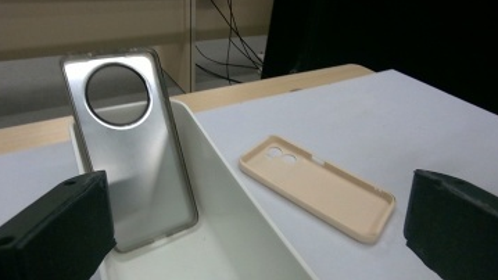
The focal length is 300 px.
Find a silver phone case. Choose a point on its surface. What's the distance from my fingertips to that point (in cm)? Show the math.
Where the fingertips would meet: at (261, 175), depth ≈ 11.2 cm
Silver phone case: at (133, 150), depth ≈ 25.0 cm
Ahead = object depth - fingertip depth = 25.0 - 11.2 = 13.8 cm
Right of the fingertips ≈ -9.3 cm
Down from the fingertips ≈ -1.3 cm
Distance = √(ahead² + right² + down²) = √(13.8² + (-9.3)² + (-1.3)²) = 16.7 cm
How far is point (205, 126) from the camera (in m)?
0.42
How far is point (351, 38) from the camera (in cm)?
133.0
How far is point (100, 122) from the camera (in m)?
0.24
